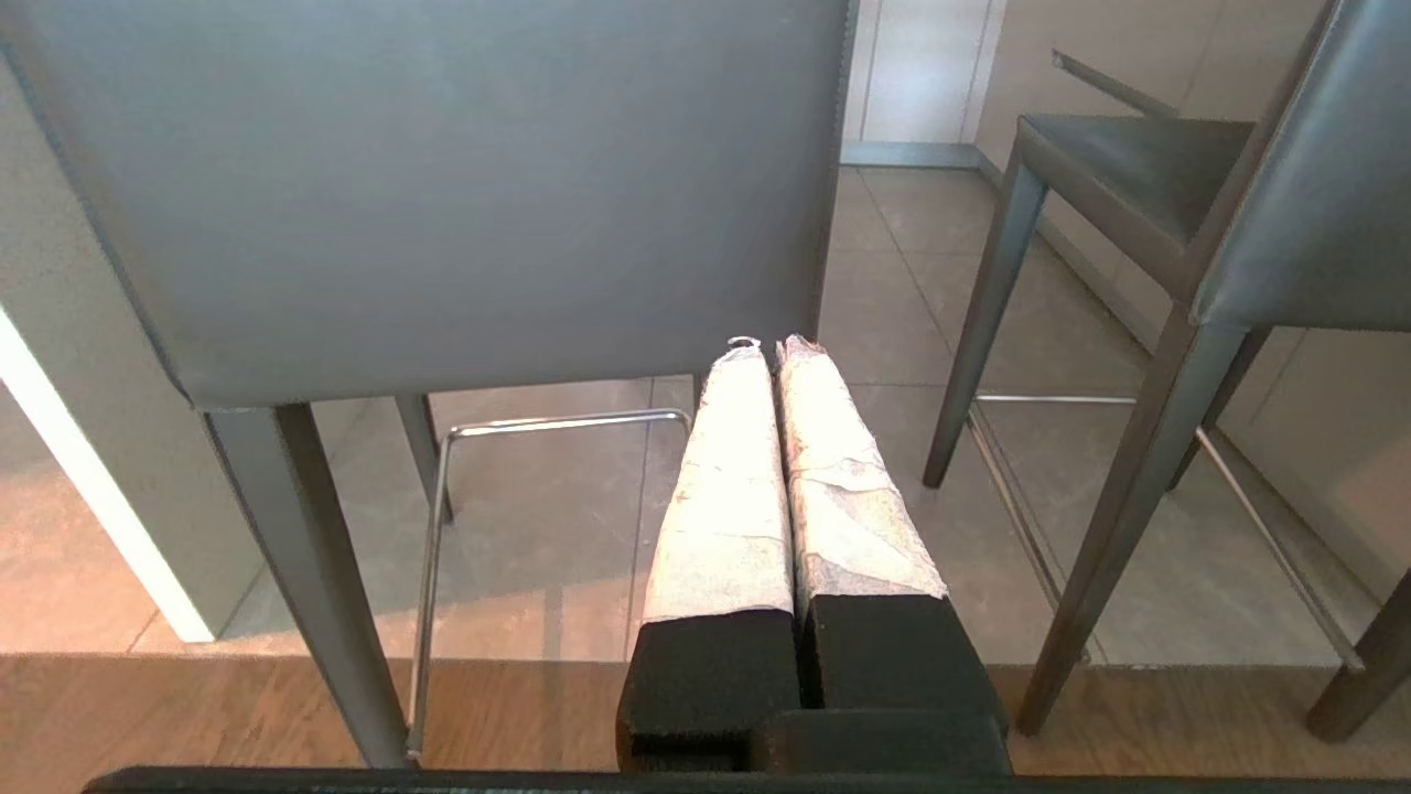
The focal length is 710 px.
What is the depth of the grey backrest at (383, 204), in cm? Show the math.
True span ≈ 35.9 cm
Edges: (87, 204), (831, 204)
Apparent span = 831 − 87 = 744 px
Distance = focal length × true span / apparent span = 710 × 35.9 / 744 = 34.3 cm
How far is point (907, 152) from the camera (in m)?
2.255
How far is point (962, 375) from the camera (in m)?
0.988
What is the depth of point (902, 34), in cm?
203.6
